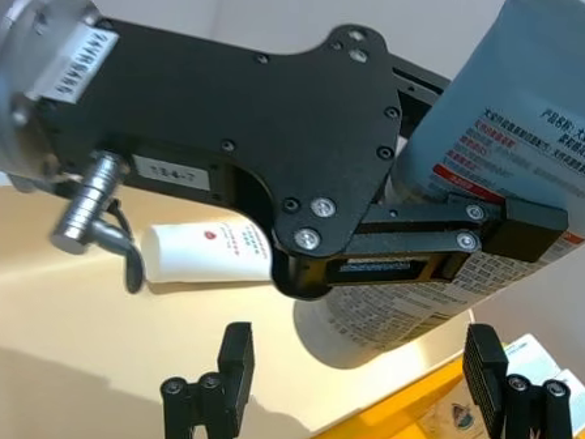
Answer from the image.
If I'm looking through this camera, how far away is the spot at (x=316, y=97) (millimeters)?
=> 143 mm
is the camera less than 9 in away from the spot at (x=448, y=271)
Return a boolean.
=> true
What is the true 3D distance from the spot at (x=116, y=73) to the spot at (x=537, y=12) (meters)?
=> 0.105 m
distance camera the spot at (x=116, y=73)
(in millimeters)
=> 142 mm
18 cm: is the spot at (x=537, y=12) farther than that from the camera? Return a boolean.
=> false
